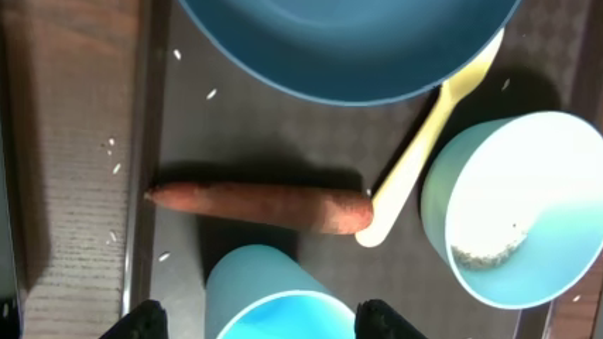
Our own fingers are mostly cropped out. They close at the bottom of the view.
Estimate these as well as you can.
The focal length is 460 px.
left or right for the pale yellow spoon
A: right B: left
A
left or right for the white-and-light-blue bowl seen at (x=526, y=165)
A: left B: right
B
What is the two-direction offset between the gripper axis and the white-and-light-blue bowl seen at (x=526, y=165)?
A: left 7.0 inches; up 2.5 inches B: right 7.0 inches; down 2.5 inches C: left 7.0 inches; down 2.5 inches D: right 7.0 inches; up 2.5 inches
B
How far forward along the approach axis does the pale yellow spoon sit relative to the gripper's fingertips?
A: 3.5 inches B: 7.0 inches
B
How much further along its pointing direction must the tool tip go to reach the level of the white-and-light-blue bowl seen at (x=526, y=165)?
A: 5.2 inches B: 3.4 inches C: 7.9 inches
C
